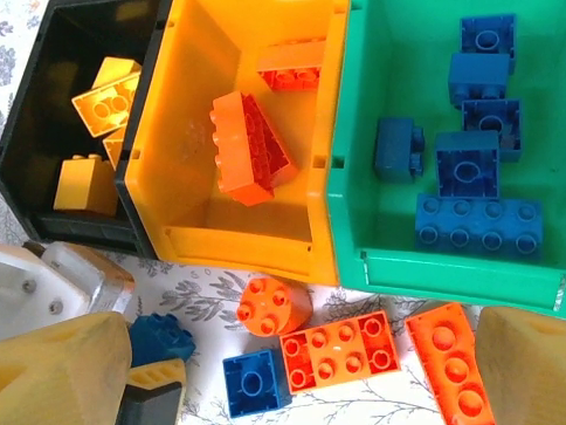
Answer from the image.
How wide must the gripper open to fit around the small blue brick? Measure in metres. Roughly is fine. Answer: Best guess: 0.04 meters.
